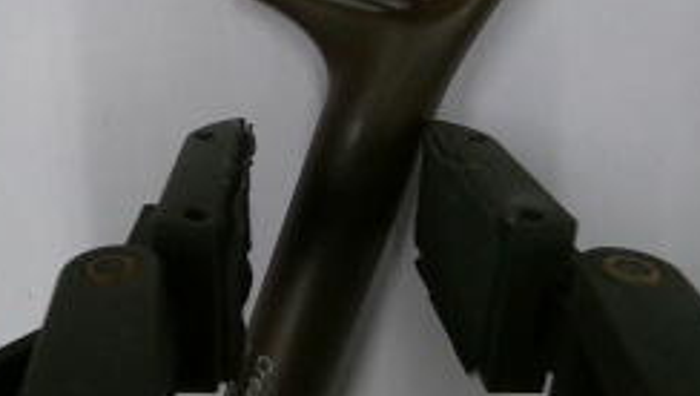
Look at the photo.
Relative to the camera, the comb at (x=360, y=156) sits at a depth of 3.9 in.
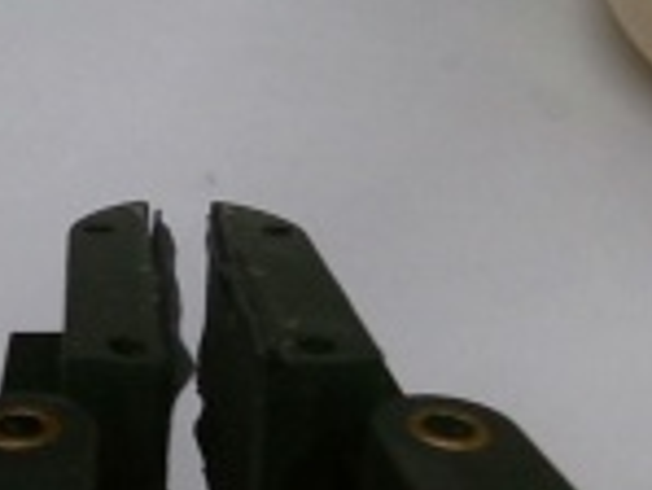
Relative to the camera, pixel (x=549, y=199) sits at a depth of 6.9 in.
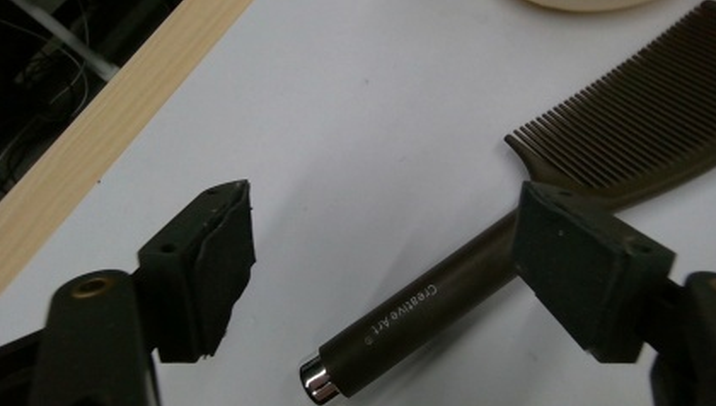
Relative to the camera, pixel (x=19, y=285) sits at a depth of 7.7 in.
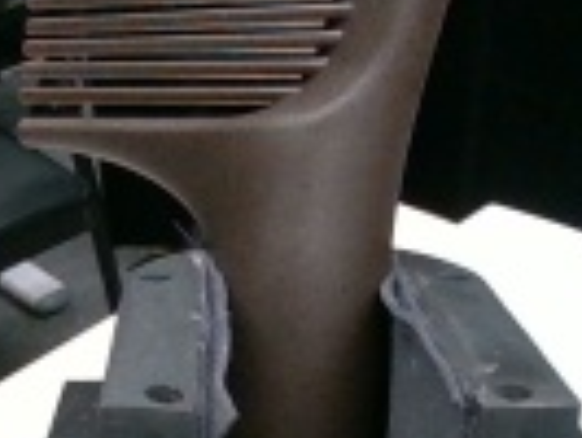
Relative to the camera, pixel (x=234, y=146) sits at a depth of 3.9 in.
